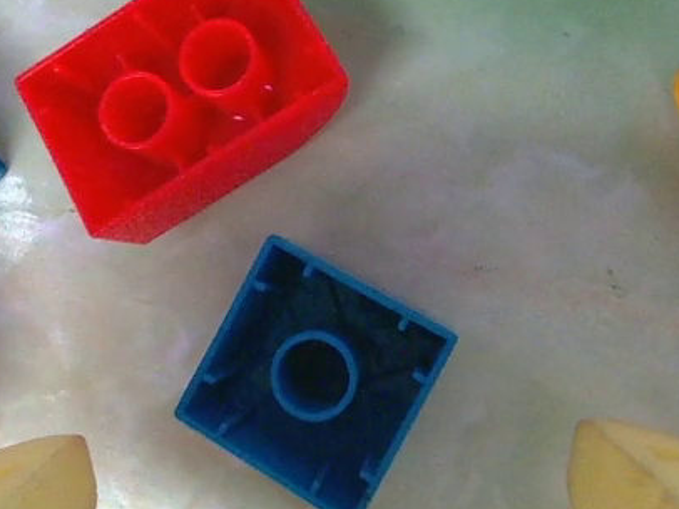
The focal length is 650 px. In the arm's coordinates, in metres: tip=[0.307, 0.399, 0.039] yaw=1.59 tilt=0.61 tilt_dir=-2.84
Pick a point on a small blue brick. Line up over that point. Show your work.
Small blue brick: pixel (318, 370)
Where the gripper would land: (341, 444)
Error right in the image ≈ -0.005 m
Error up in the image ≈ 0.011 m
Image right, in the arm's axes = (cos(yaw), sin(yaw)) = (cos(1.59), sin(1.59)) = (-0.019, 1.000)
Image up, in the arm's axes = (-sin(yaw), cos(yaw)) = (-1.000, -0.019)
Move = error right × image right + error up × image up = -0.005 × (-0.019, 1.000) + 0.011 × (-1.000, -0.019) = (-0.011, -0.005) m
Goal = tip + move = (0.307, 0.399) + (-0.011, -0.005) = (0.296, 0.394) m
Length of the move = √((-0.011)² + (-0.005)²) = 0.012 m
Lined up to begin with (within 0.02 m)? 0.012 < 0.02, so yes
